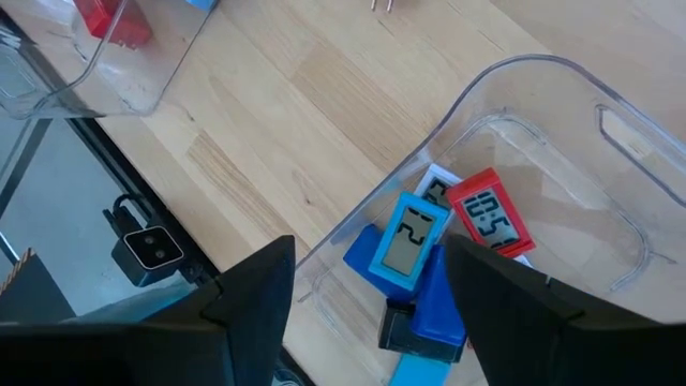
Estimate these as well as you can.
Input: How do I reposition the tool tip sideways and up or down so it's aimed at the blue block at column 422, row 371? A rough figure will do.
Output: 0.05 metres right and 0.17 metres down, then it's aligned.
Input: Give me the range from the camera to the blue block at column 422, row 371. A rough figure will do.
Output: It's 0.27 metres away.
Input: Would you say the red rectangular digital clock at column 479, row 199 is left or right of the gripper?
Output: My answer: right.
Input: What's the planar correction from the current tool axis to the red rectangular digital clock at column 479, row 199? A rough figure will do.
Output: To line the gripper up with the red rectangular digital clock at column 479, row 199 in its own frame, it should move 0.08 metres right and 0.03 metres down.
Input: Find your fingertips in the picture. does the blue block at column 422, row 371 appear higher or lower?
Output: The blue block at column 422, row 371 is lower in the picture.
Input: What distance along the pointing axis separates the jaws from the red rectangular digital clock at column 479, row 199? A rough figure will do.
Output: Close to 0.12 metres.
